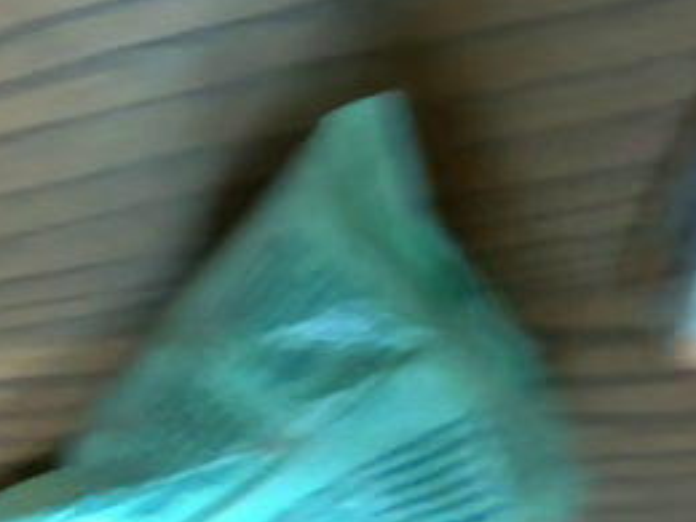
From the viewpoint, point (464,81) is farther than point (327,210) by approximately 1 inch.
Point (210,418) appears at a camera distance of 5 inches.
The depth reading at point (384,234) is 5 inches.
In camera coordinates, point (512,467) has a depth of 5 inches.
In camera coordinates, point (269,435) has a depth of 5 inches.
